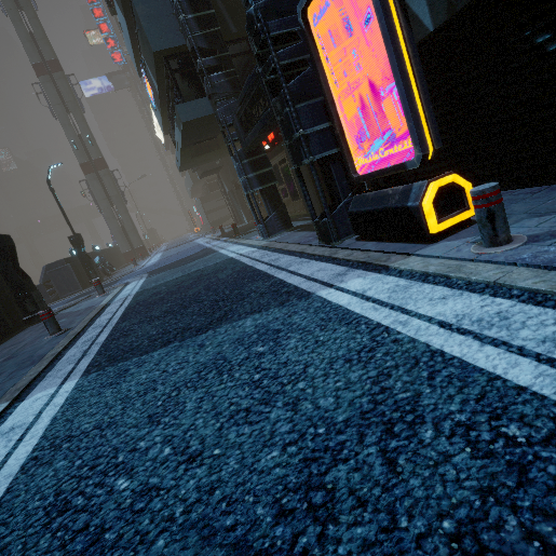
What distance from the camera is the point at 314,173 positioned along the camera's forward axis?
541 cm

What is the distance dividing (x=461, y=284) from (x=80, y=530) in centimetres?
290

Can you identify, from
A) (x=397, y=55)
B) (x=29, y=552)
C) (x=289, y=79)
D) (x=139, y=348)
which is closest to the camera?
(x=29, y=552)

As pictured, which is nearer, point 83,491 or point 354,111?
point 83,491

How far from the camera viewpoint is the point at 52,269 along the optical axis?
19.1 meters

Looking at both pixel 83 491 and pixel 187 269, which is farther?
pixel 187 269

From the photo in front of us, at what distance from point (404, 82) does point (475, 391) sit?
320cm

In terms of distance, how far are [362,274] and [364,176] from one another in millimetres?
1686

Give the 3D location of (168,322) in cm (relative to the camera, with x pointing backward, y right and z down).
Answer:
(-517, -159, 63)

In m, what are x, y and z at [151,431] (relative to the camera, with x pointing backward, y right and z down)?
(-2.42, -0.85, 1.03)

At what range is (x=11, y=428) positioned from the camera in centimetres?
349

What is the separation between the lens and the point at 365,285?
11.5 feet

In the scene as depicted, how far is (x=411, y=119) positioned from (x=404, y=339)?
2528 mm

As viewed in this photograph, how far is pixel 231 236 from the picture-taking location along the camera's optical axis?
16408 millimetres

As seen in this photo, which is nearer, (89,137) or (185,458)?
(185,458)

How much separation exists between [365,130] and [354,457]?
722 cm

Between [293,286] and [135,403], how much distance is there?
2.26 meters

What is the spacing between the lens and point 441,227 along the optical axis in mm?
3739

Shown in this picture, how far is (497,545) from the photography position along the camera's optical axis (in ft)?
3.39

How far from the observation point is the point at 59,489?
7.19ft

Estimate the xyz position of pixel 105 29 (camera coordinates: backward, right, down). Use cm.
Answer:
(-4037, -2040, -2951)

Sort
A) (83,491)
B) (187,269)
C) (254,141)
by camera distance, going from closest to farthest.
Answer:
1. (83,491)
2. (254,141)
3. (187,269)

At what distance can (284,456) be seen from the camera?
172cm
